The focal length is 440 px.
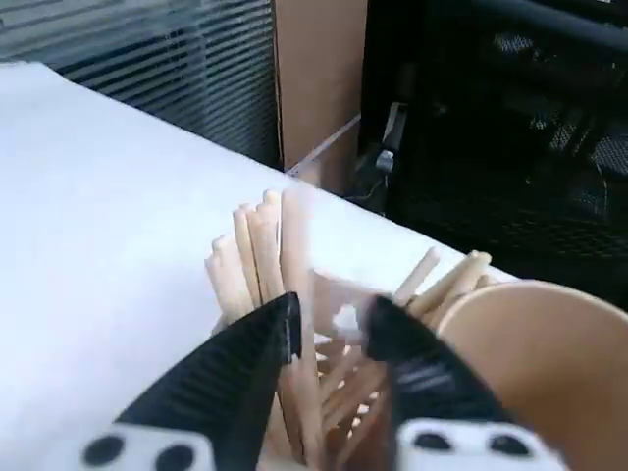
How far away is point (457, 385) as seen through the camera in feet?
0.312

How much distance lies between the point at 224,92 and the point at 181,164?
633mm

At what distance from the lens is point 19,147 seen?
0.456 m

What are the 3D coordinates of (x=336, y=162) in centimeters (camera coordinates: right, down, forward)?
(4.2, -25.1, 150.9)

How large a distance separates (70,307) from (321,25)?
1.008 meters

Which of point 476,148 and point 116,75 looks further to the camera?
point 116,75

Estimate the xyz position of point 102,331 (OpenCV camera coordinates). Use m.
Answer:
(-0.159, 0.068, 0.319)

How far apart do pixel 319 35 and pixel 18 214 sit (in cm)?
92.9

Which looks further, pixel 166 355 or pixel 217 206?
pixel 217 206

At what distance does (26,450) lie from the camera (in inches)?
10.13

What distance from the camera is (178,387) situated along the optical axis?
94 mm

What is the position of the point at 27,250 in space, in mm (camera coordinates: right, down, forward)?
(-241, 12, 362)

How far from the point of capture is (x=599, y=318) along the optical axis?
0.151 meters

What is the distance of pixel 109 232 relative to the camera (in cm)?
38.7

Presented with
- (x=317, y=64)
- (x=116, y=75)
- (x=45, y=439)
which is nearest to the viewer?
(x=45, y=439)

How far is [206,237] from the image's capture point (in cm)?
39.6

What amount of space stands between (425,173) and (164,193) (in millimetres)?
354

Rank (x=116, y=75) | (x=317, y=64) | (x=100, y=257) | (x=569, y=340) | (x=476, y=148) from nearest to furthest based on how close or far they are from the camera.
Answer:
1. (x=569, y=340)
2. (x=100, y=257)
3. (x=476, y=148)
4. (x=116, y=75)
5. (x=317, y=64)

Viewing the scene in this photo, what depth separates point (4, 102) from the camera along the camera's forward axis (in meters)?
0.512

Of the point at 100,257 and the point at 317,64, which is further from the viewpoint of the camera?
the point at 317,64

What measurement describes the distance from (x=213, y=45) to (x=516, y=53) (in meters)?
0.716

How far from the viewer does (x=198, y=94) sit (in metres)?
0.974

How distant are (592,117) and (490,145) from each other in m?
0.115
